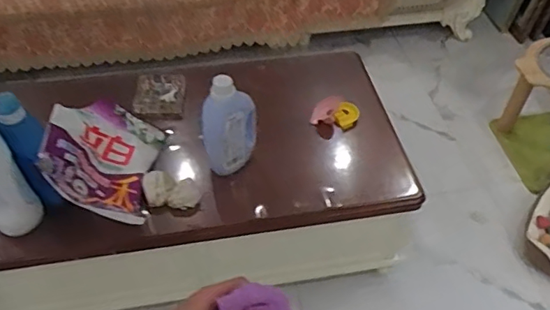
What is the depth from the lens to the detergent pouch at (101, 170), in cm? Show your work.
Edges: (45, 129), (155, 161)
Real size across the line of sight: about 29.9 cm
Apparent size = sqrt((155 - 45)^2 + (161 - 129)^2) = 115 px
Focal length: about 530 px
Depth = focal length * real size / apparent size = 530 * 29.9 / 115 = 137.8 cm
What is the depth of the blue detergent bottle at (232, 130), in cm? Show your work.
Edges: (225, 74), (225, 175)
Real size across the line of sight: about 26.4 cm
Apparent size = 175 - 74 = 101 px
Depth = focal length * real size / apparent size = 530 * 26.4 / 101 = 138.5 cm
